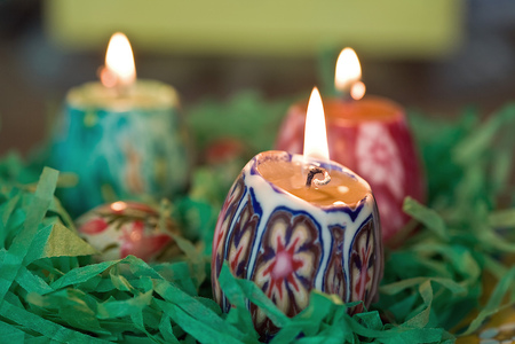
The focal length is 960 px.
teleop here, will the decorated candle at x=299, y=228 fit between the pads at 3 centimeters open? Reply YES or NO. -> NO
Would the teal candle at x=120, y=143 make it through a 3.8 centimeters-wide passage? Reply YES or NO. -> NO
